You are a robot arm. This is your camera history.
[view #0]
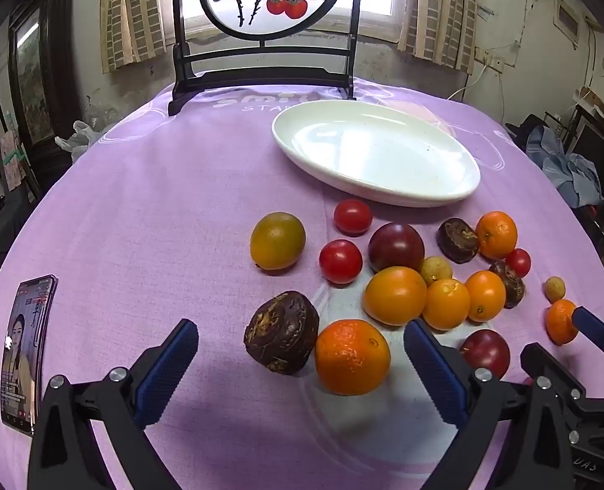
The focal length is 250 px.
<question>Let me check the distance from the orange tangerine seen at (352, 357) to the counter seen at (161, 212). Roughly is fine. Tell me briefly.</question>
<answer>About 21cm, straight-line.</answer>
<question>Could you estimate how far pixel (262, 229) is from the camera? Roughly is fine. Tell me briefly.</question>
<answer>Close to 16cm.</answer>
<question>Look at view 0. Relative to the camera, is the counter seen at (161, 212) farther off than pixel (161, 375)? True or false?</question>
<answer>True</answer>
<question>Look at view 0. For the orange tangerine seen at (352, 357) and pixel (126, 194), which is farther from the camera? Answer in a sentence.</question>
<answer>I'd go with pixel (126, 194).</answer>
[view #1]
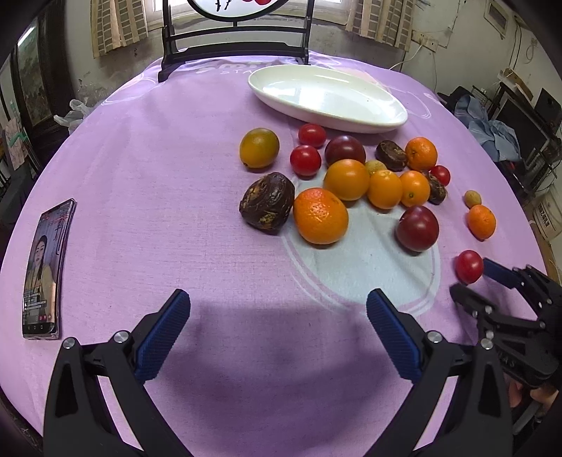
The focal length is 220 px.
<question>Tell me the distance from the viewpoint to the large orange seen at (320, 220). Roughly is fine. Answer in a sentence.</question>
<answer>It's about 14cm away.</answer>
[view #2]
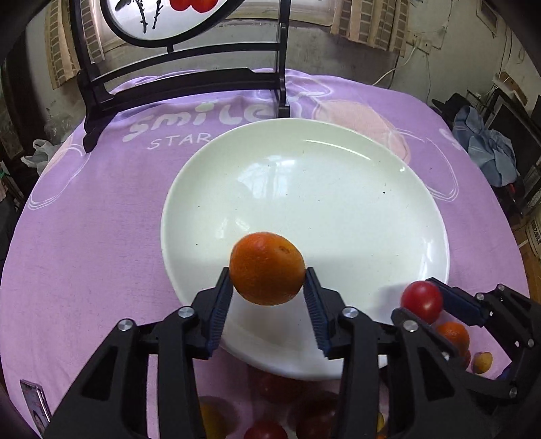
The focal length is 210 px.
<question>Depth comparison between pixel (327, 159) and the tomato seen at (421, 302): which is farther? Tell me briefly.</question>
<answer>pixel (327, 159)</answer>
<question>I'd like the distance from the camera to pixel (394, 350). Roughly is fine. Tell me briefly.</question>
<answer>Roughly 6cm.</answer>
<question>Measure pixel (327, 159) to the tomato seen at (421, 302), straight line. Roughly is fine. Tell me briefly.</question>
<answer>Best guess: 18cm.</answer>
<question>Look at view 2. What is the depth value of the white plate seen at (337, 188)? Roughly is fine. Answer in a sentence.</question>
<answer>The camera is 20cm from the white plate seen at (337, 188).</answer>
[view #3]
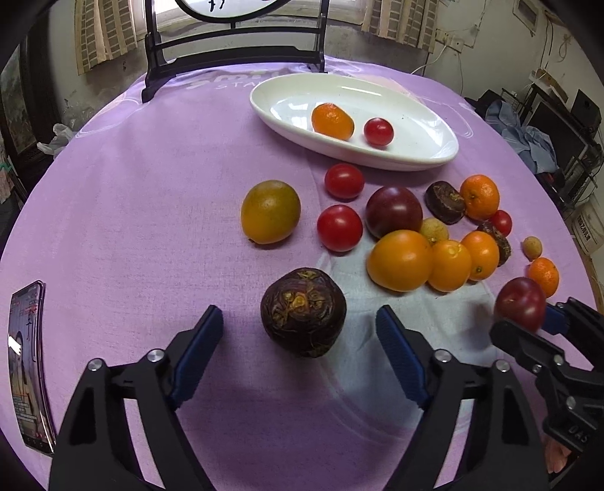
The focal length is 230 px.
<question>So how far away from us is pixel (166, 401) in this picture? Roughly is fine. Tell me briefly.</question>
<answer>5cm, roughly.</answer>
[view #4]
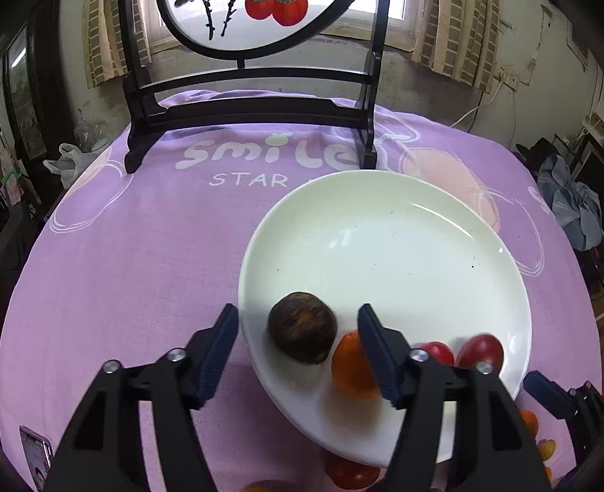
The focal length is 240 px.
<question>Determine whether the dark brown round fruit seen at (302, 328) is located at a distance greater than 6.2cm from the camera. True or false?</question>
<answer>True</answer>
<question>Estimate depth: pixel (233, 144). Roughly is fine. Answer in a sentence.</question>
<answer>I'd say 29cm.</answer>
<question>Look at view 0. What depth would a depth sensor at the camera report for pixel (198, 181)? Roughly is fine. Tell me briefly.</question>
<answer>24cm or so.</answer>
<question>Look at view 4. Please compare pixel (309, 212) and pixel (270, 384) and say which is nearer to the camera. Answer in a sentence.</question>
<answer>It looks like pixel (270, 384) is nearer.</answer>
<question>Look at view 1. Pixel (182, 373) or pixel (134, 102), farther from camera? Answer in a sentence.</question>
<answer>It's pixel (134, 102).</answer>
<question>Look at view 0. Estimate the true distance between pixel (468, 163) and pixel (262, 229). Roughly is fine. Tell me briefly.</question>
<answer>Looks like 27cm.</answer>
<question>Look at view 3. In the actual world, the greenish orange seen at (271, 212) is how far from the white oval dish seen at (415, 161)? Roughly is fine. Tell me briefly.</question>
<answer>Around 13cm.</answer>
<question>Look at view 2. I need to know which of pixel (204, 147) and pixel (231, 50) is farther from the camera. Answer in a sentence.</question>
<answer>Pixel (231, 50), it's more distant.</answer>
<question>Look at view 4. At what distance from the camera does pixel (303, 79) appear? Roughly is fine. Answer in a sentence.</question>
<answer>That's 76cm.</answer>
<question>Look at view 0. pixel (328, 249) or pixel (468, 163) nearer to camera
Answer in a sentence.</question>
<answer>Pixel (328, 249) is closest.</answer>
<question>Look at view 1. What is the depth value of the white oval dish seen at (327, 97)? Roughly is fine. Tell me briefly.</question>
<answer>Roughly 31cm.</answer>
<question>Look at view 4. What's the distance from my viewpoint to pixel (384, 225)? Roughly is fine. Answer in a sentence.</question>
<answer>I'd estimate 22cm.</answer>
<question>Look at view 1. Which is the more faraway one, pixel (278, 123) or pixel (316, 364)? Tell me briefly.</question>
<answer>Pixel (278, 123), by depth.</answer>
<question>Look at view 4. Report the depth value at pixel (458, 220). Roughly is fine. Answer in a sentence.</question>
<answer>It's about 22cm away.</answer>
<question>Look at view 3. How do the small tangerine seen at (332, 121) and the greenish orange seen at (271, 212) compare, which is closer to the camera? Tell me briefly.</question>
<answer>The greenish orange, I think.</answer>
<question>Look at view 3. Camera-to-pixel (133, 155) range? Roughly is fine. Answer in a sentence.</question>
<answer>The depth is 20cm.</answer>
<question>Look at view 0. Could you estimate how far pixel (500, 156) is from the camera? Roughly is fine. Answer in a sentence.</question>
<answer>The depth is 34cm.</answer>
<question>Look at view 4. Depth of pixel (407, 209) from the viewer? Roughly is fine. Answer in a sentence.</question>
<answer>It's about 23cm away.</answer>
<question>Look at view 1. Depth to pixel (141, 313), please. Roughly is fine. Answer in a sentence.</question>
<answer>It's roughly 12cm from the lens.</answer>
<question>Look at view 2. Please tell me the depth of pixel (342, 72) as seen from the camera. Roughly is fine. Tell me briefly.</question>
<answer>Estimated at 75cm.</answer>
